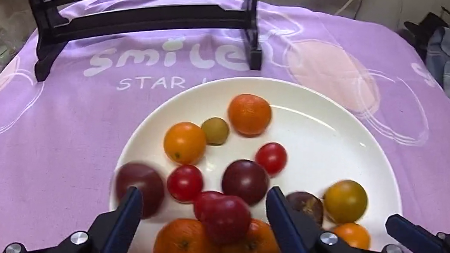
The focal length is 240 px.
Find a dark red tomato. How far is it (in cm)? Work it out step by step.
Location: (184, 184)
Opposite edges: (172, 197), (198, 169)
Apparent span = √((198 − 172)² + (197 − 169)²) = 38 px
True span ≈ 3.0 cm
Depth = focal length × true span / apparent span = 240 × 3.0 / 38 = 18.9 cm
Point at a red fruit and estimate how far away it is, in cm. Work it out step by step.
Location: (225, 222)
Opposite edges: (205, 229), (249, 209)
Apparent span = √((249 − 205)² + (229 − 209)²) = 48 px
True span ≈ 2.9 cm
Depth = focal length × true span / apparent span = 240 × 2.9 / 48 = 14.5 cm
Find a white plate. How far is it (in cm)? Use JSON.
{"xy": [328, 147], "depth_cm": 22.7}
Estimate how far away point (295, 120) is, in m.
0.25
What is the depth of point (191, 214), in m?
0.19
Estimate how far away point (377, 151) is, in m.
0.19
